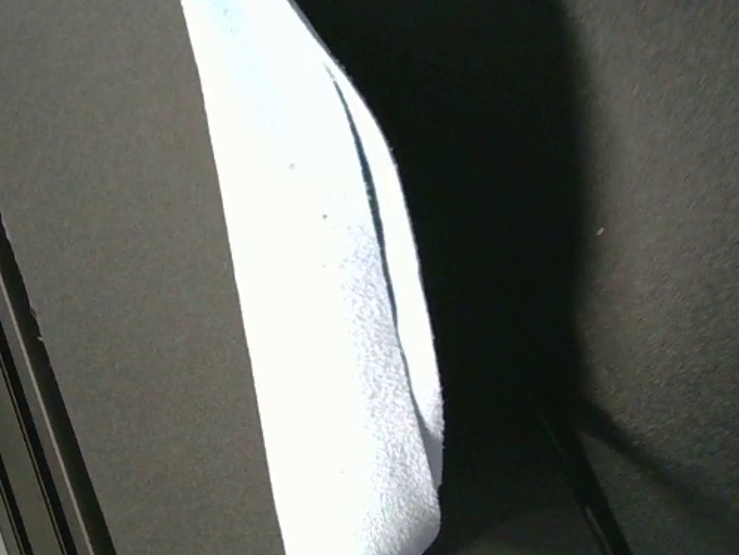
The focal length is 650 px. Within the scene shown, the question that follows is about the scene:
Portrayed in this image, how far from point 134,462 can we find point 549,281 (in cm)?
12.9

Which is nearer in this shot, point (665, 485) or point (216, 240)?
point (665, 485)

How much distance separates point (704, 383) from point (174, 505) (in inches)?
5.25

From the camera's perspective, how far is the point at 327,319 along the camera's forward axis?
9.6 cm

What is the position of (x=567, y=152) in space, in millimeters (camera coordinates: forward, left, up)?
(101, -31, 20)

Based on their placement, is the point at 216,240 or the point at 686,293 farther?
the point at 216,240

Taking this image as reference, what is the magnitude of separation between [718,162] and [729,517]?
0.172 ft

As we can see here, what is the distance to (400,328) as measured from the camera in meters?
0.09

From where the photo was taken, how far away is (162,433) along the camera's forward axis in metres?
0.17

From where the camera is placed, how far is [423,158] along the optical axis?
4.50 inches

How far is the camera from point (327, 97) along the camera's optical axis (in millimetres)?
87

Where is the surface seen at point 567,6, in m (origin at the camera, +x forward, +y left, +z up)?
(0.097, -0.030, 0.041)

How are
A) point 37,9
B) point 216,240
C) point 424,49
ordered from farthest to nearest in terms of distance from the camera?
point 37,9, point 216,240, point 424,49

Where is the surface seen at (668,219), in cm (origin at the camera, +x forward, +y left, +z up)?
(9.5, -4.4, 0.9)

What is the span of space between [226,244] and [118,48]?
5.7 centimetres

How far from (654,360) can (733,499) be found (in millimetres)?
23

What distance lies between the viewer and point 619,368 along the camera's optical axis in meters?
0.10

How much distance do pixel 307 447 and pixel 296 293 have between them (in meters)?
0.03

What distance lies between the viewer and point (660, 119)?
0.09m

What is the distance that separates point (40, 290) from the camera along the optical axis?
18.9 cm

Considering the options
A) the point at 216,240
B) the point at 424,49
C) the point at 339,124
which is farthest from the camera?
the point at 216,240

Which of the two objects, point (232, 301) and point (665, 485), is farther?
point (232, 301)

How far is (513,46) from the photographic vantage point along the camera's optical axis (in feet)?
0.34
